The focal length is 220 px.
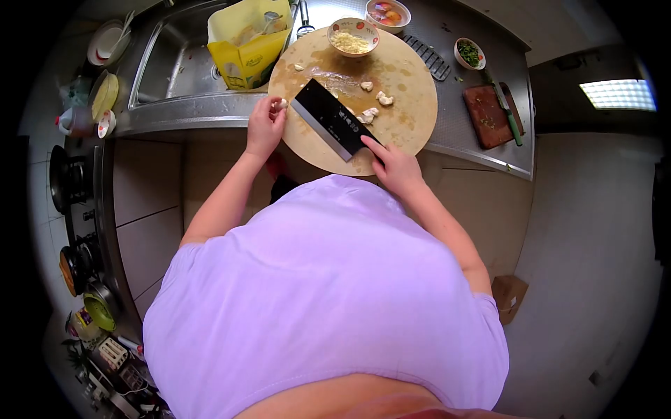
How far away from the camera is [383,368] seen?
0.129m

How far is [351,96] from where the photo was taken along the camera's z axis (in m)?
0.432

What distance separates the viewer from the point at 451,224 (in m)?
0.367

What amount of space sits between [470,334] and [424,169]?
1234 mm

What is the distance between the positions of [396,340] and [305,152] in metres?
0.397

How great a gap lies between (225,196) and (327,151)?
23.1 cm

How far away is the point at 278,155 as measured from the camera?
1.226 meters

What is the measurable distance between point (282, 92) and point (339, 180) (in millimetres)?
243

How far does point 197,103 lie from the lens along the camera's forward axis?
454 mm

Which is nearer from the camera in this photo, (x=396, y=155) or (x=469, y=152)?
(x=396, y=155)

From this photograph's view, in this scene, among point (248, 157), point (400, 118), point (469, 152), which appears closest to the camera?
point (248, 157)

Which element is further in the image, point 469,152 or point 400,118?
point 469,152

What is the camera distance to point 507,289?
143.5cm

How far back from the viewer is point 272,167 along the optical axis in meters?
1.175

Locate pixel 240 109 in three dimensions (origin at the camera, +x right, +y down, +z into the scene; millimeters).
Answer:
(-258, -262, 472)

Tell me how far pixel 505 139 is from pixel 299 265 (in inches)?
28.03

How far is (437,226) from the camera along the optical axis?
0.366 meters

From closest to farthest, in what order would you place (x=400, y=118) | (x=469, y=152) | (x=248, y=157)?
(x=248, y=157) < (x=400, y=118) < (x=469, y=152)

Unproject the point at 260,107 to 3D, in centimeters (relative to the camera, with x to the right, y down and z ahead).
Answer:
(-14.8, -19.2, 35.1)

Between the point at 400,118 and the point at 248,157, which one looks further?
the point at 400,118

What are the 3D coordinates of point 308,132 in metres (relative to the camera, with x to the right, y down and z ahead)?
(-0.067, -0.167, 0.440)

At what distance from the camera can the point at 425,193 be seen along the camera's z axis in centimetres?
38.4

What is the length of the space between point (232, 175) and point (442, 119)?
0.537m
